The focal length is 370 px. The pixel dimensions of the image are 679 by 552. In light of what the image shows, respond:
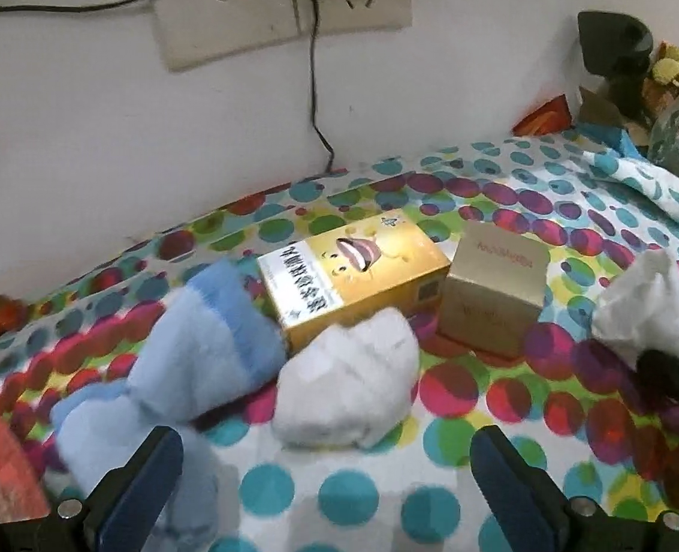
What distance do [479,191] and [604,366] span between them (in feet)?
0.517

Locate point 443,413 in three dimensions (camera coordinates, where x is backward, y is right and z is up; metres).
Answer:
(-0.150, 0.046, -0.059)

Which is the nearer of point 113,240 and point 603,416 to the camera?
point 603,416

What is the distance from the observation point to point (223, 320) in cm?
14.5

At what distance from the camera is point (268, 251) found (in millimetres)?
232

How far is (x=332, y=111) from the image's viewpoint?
255mm

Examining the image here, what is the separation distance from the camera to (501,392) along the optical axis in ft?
0.503

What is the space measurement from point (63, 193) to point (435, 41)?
0.964 ft

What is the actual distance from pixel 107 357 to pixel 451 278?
0.192 m

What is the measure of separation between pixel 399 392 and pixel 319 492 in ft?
0.174

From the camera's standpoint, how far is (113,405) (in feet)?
0.424

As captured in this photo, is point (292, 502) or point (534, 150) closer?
point (292, 502)

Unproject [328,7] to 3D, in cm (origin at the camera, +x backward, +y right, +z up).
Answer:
(-19.4, -0.5, 17.6)

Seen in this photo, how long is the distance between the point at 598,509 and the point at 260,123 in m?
0.268

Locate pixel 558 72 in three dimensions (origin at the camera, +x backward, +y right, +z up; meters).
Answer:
(-0.297, 0.229, 0.224)

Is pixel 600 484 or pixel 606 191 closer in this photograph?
pixel 600 484

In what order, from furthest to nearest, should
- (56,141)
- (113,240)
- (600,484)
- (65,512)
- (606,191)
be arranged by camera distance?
(606,191)
(113,240)
(56,141)
(600,484)
(65,512)

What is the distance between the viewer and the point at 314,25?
0.657 feet

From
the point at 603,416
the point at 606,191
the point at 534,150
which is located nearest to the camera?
the point at 603,416

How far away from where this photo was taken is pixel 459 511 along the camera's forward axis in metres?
0.119

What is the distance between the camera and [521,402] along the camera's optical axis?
5.85 inches

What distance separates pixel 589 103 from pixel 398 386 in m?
0.416

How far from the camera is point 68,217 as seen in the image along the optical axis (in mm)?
213
